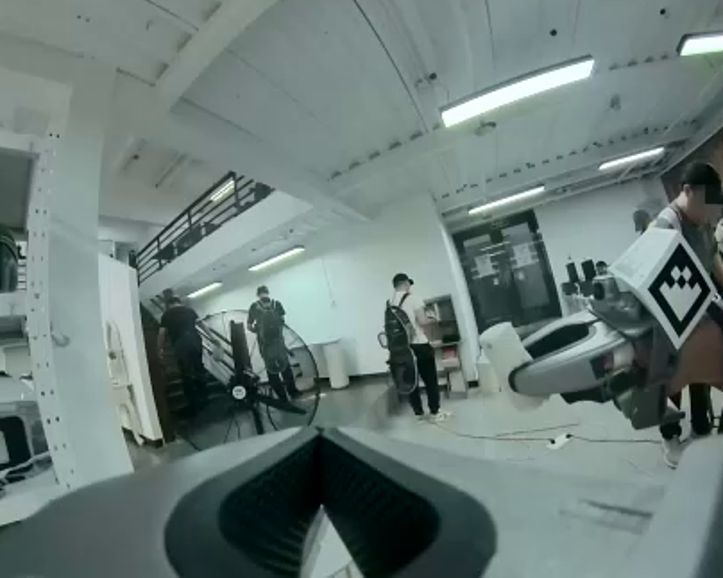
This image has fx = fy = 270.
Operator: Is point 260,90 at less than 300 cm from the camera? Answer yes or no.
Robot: Yes
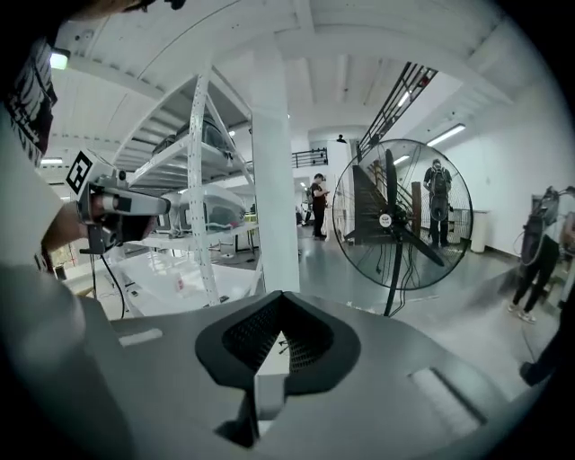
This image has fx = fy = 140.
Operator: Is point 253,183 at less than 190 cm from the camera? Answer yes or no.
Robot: Yes
